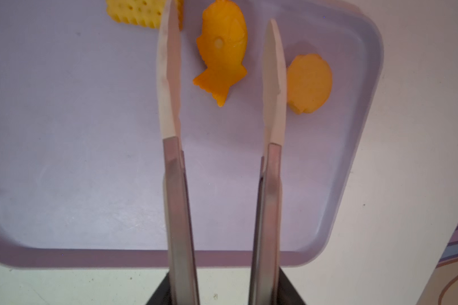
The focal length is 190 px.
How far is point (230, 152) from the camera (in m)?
0.17
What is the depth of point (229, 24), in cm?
12.9
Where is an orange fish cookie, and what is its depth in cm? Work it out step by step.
Pixel: (221, 41)
Opposite edges: (198, 50), (244, 54)
Size in pixels = √((244 - 198)² + (54 - 50)²) = 46 px
True size ≈ 3.3 cm
Distance from the camera = focal length × true size / size in pixels = 190 × 3.3 / 46 = 13.6 cm
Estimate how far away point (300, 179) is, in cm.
19.5
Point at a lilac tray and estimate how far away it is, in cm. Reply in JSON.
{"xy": [63, 147], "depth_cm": 14.7}
